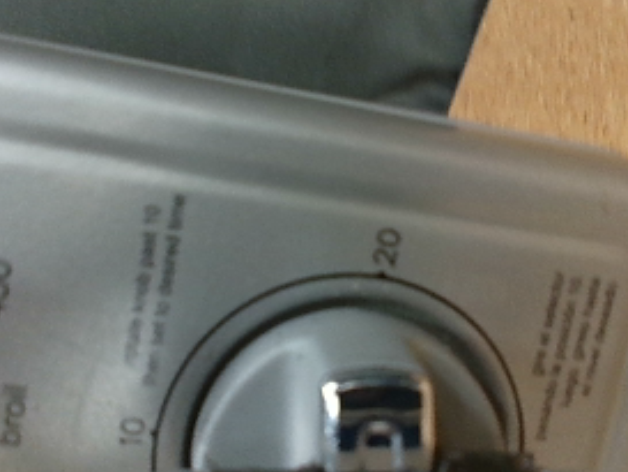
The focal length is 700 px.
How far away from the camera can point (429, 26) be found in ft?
1.098

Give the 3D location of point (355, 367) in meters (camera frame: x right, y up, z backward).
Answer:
(0.004, -0.014, -0.074)

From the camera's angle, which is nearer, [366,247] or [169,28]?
[366,247]

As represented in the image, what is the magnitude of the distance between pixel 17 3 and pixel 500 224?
0.308m

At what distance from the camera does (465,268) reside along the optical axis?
0.081 meters

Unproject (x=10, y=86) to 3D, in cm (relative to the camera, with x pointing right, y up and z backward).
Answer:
(-3.1, 1.5, -7.2)

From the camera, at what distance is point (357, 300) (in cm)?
8.0

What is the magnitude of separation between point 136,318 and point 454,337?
3.6 centimetres

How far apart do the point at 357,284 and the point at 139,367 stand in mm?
26

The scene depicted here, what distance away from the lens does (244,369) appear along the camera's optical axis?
3.08 inches

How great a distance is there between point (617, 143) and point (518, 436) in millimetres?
159

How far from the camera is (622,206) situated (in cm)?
8.3

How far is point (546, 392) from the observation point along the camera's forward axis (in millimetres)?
85

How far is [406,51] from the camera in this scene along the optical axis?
341 millimetres

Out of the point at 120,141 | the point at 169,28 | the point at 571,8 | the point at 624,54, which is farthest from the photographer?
the point at 169,28

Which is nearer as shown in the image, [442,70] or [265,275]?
[265,275]

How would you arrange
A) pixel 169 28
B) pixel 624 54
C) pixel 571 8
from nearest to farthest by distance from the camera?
pixel 624 54, pixel 571 8, pixel 169 28

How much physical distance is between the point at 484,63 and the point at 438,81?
0.039m

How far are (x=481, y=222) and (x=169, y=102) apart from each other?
0.037 m

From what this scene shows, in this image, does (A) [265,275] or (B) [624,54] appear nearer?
(A) [265,275]

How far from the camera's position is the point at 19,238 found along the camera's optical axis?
0.074m

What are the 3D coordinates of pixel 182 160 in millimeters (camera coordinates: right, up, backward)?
(-14, 8, -75)

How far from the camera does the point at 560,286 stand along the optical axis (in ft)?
0.272
